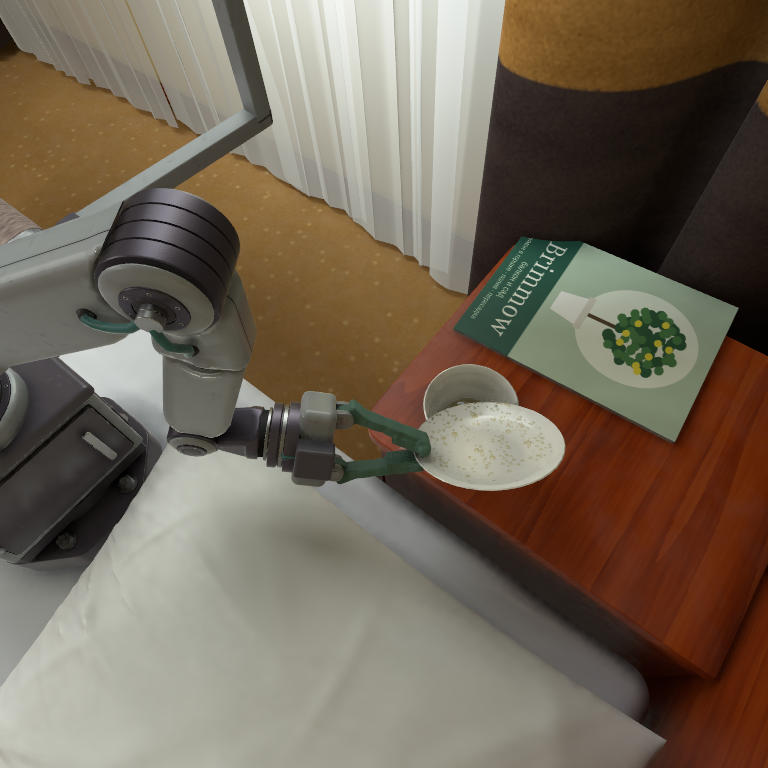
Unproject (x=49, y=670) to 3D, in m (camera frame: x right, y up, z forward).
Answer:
(-0.316, -0.271, 0.520)

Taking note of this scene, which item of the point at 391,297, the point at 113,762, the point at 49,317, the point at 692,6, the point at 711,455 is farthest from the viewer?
the point at 391,297

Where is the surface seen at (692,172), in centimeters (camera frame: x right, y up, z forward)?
(43.4, 29.8, 77.4)

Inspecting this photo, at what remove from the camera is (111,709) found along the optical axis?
472 mm

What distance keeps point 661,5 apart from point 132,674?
80.4 cm

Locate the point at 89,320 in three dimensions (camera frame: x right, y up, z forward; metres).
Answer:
(-0.174, 0.038, 0.325)

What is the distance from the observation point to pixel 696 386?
70.0 centimetres

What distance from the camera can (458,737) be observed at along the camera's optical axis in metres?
0.470

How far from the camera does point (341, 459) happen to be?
56.7 centimetres

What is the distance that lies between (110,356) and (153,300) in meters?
0.649

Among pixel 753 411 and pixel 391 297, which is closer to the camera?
pixel 753 411

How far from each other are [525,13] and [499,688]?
0.684m

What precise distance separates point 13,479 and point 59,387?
10.3cm

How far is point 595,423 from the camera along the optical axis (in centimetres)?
69.0

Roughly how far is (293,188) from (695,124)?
124.5 centimetres

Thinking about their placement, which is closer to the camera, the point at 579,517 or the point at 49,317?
the point at 49,317

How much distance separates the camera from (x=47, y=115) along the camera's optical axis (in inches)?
77.01

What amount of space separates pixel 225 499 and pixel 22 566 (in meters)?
0.301

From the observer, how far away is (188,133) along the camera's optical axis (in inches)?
73.44

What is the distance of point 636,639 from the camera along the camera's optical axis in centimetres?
63.9

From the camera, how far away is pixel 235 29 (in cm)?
56.8

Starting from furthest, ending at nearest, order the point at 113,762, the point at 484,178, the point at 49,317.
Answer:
the point at 484,178 → the point at 113,762 → the point at 49,317

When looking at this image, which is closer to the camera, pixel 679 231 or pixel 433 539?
pixel 433 539
